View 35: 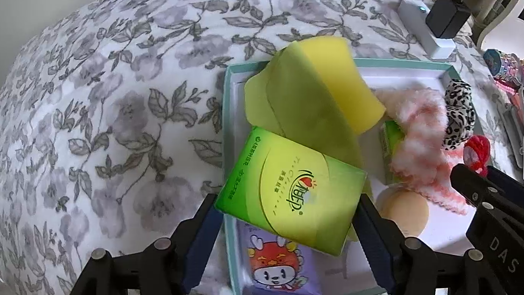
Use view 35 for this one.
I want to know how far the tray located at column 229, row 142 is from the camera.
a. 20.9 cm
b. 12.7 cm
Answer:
a.
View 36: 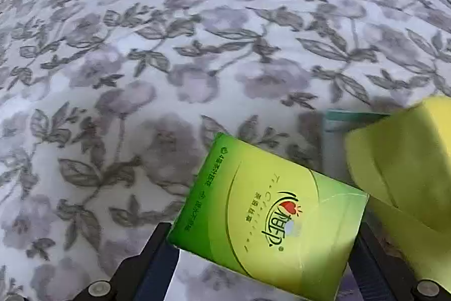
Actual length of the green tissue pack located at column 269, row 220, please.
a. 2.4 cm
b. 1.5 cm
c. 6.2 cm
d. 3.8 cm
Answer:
c.
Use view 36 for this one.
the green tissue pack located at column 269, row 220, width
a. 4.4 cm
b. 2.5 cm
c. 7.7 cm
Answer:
a.
